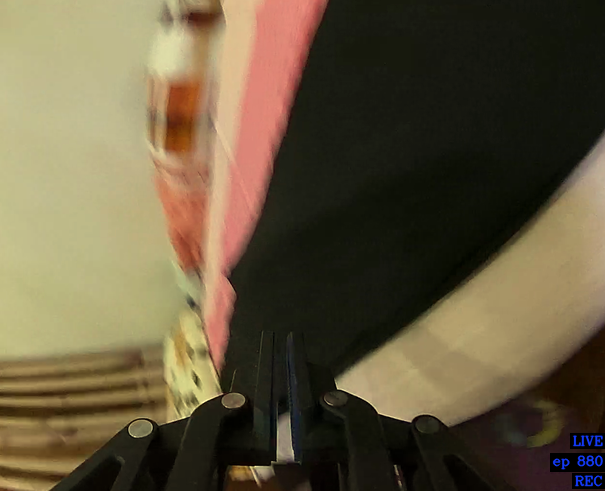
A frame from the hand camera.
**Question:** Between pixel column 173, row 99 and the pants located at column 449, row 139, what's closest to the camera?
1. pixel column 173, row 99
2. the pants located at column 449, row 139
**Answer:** 2

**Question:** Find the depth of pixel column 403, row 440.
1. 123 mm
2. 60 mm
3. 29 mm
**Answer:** 2

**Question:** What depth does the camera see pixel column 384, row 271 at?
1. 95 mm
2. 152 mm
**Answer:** 2

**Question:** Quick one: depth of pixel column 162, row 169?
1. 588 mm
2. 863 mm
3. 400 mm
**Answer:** 1

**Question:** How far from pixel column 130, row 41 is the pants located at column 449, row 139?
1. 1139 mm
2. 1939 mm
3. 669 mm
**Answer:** 3

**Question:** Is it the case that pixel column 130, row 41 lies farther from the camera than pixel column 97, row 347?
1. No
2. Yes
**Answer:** 1

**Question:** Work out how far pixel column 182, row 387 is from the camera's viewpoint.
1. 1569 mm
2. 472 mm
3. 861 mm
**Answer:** 3

